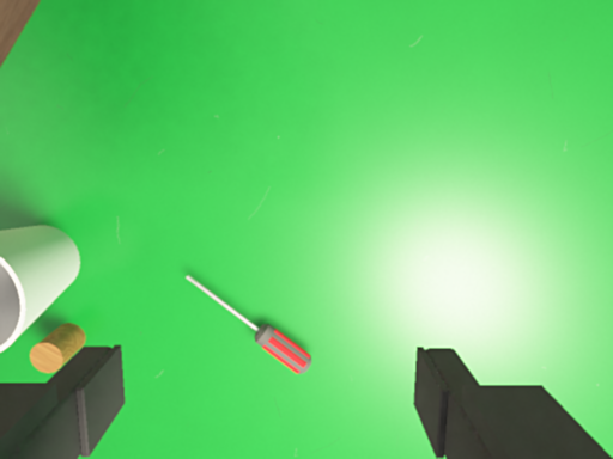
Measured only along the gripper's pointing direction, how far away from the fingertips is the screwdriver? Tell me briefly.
I'd say 23.2 cm.
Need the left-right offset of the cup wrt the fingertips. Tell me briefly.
Estimate: 17.4 cm left.
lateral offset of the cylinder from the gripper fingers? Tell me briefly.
Probably 18.7 cm left.
